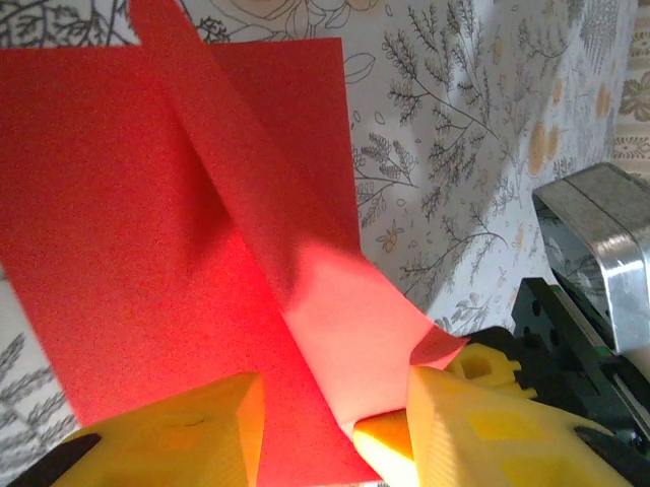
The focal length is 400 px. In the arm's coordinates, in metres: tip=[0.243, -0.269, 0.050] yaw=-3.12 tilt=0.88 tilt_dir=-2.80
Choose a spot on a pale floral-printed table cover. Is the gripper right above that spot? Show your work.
Pale floral-printed table cover: at (481, 100)
Spot straight below the gripper: (246, 346)
Offset right in the picture ≈ 0.154 m
Offset up in the picture ≈ 0.083 m
Picture right, in the arm's axes = (cos(yaw), sin(yaw)) = (cos(-3.12), sin(-3.12)) = (-1.000, -0.022)
Picture up, in the arm's axes = (-sin(yaw), cos(yaw)) = (0.022, -1.000)
Move = offset right * picture right + offset up * picture up = 0.154 * (-1.000, -0.022) + 0.083 * (0.022, -1.000) = (-0.152, -0.086) m
Goal = tip + move = (0.243, -0.269) + (-0.152, -0.086) = (0.091, -0.355) m
Length of the move = sqrt((-0.152)^2 + (-0.086)^2) = 0.175 m
Lined up (within 0.02 m)? 0.175 >= 0.02, so no
